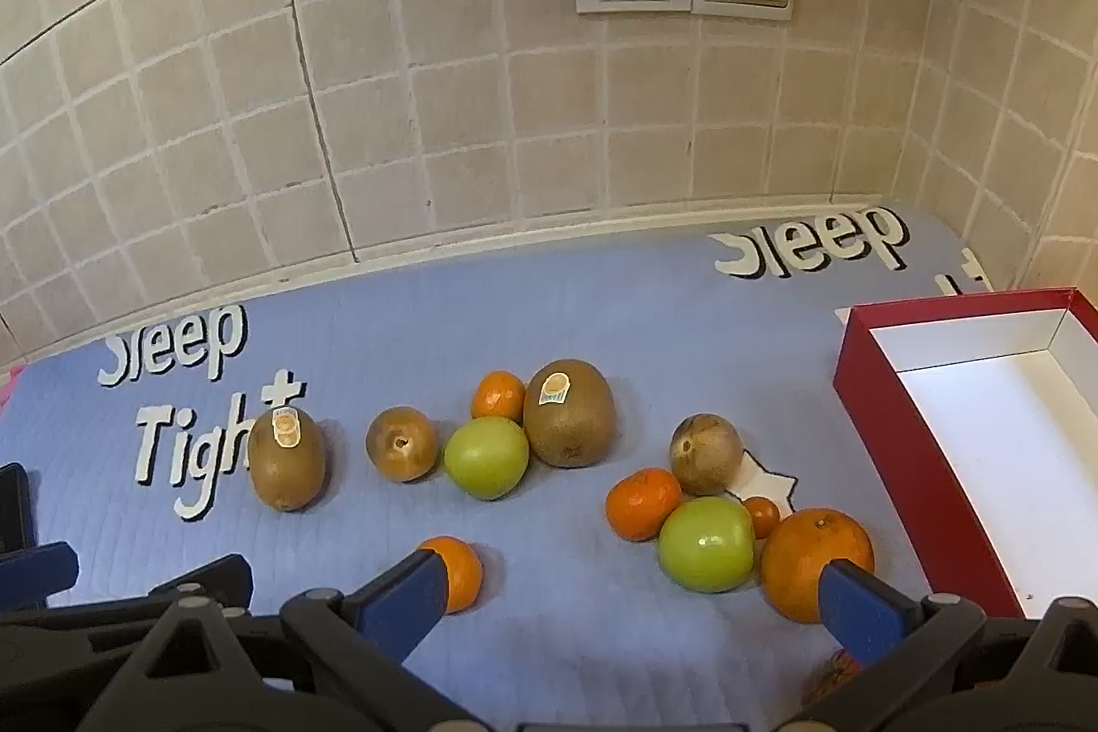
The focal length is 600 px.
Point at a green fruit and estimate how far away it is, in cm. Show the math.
Pixel: (706, 536)
Endpoints: (657, 544), (754, 544)
Apparent size = 754 - 657 = 97 px
True size ≈ 4.7 cm
Distance from the camera = focal length * true size / apparent size = 600 * 4.7 / 97 = 29.1 cm
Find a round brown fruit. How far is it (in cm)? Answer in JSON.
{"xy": [400, 434], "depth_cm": 31.9}
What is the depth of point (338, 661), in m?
0.07
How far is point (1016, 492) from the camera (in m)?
0.33
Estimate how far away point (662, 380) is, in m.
0.39
